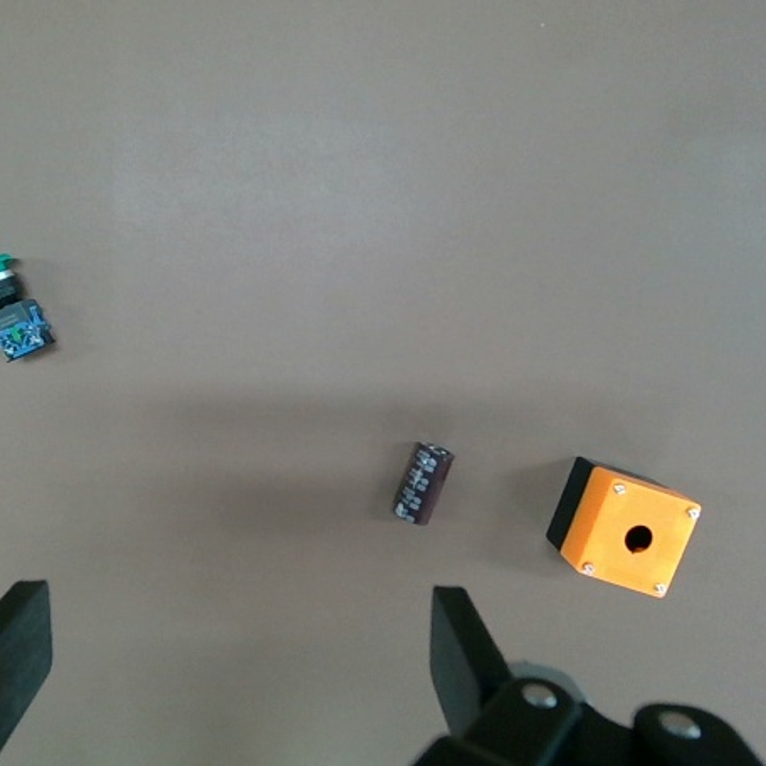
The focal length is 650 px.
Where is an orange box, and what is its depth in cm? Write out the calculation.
Position in the image: (624, 526)
Edge pixels: (600, 579), (641, 477)
Size in pixels = √((641 − 600)² + (579 − 477)²) = 110 px
Physical size ≈ 8.2 cm
Distance from the camera = focal length × physical size / size in pixels = 650 × 8.2 / 110 = 48.5 cm
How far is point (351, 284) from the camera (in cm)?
52.2
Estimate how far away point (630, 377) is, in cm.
53.0
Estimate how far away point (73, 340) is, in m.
0.53
